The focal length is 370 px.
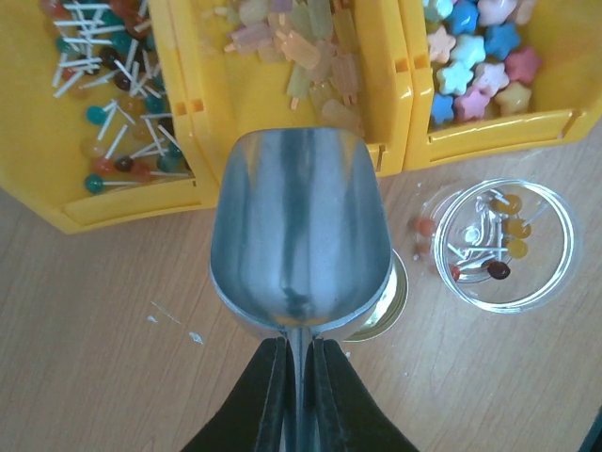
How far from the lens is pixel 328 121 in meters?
0.271

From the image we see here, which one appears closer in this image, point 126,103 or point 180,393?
point 126,103

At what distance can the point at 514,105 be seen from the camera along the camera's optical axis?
0.254 m

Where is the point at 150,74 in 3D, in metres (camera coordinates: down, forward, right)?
(-0.111, 0.265, -0.107)

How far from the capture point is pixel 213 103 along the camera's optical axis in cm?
21.7

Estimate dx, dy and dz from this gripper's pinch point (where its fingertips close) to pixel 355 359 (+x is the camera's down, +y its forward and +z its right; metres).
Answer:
(0.071, 0.199, 0.046)

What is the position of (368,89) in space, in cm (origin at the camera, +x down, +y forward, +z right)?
(-9.5, 25.2, 4.9)

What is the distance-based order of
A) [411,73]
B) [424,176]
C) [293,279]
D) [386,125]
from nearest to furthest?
[293,279], [411,73], [386,125], [424,176]

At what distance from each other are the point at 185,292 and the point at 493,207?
0.247m

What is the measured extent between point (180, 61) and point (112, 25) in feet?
0.347

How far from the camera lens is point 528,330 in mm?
287

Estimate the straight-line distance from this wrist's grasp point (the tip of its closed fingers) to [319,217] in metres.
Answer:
0.042

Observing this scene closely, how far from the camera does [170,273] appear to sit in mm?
292

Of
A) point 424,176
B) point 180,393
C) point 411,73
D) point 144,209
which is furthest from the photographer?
point 180,393

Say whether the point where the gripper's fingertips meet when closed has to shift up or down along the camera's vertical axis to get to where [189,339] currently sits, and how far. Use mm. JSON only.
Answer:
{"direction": "down", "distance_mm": 56}

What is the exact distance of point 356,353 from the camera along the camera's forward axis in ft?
0.965

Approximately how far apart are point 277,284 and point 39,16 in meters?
0.284

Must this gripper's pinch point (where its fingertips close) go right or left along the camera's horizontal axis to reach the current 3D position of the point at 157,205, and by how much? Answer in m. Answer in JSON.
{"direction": "left", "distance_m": 0.097}

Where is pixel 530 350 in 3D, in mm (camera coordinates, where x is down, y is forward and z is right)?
(97, 289, 185)

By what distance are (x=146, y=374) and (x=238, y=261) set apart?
0.810ft

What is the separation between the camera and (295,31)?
0.263 m

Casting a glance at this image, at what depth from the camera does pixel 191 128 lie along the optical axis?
0.665 ft

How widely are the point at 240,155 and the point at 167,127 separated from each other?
0.553 ft

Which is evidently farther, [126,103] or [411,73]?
[126,103]

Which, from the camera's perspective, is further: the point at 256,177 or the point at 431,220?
the point at 431,220

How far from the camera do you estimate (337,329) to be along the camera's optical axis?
97 mm

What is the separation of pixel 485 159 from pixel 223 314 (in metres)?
0.235
